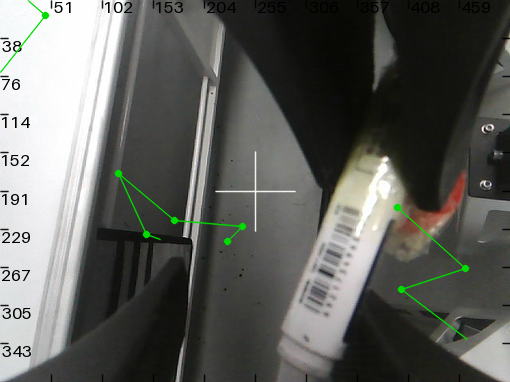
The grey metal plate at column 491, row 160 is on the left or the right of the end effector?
Right for the grey metal plate at column 491, row 160.
